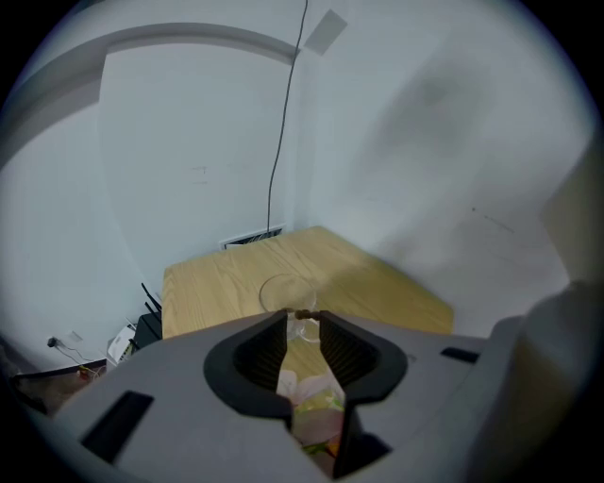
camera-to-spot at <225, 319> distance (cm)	25.1
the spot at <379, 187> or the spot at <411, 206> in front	spot at <411, 206>
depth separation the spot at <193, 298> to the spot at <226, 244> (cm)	29.9
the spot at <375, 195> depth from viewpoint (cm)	43.2
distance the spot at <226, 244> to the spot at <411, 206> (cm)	69.1
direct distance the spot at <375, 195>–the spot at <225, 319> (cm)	54.0
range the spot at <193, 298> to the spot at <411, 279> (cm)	63.4
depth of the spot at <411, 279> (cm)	40.5
